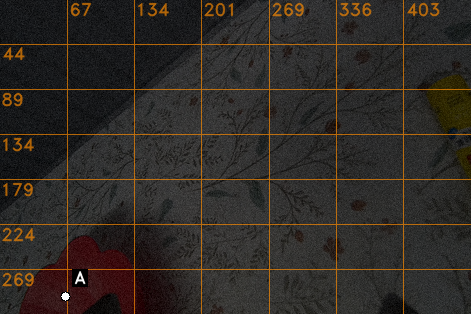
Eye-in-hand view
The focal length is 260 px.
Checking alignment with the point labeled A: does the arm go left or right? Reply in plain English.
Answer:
Pretty sure it's left.
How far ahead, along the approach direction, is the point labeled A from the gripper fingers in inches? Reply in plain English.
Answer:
6.6 in ahead.
